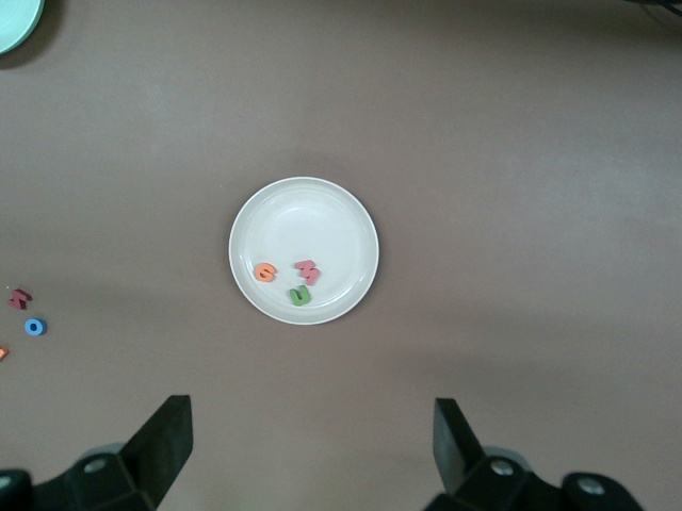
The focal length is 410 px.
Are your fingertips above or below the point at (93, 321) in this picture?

Below

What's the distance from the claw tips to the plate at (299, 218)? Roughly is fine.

About 0.41 metres

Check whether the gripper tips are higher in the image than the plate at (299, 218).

No

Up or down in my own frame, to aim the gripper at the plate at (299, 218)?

Up

